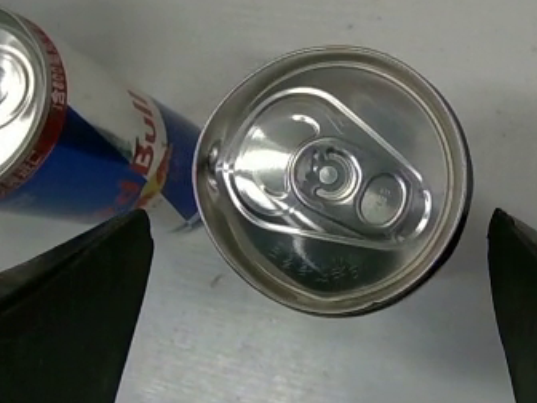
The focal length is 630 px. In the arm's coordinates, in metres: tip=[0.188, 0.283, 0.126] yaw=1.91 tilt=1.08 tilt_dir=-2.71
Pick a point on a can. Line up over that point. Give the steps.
Can: at (334, 163)
Where the gripper would land: (316, 231)
Offset right in the image ~ 0.009 m
Offset up in the image ~ 0.012 m
Image right, in the arm's axes = (cos(yaw), sin(yaw)) = (cos(1.91), sin(1.91)) = (-0.333, 0.943)
Image up, in the arm's axes = (-sin(yaw), cos(yaw)) = (-0.943, -0.333)
Move = offset right * image right + offset up * image up = 0.009 * (-0.333, 0.943) + 0.012 * (-0.943, -0.333) = (-0.014, 0.004) m
New position = tip + move = (0.188, 0.283) + (-0.014, 0.004) = (0.174, 0.287) m
Distance to move = sqrt((-0.014)**2 + 0.004**2) = 0.015 m
Lined up already (within 0.02 m)? 0.015 < 0.02, so yes
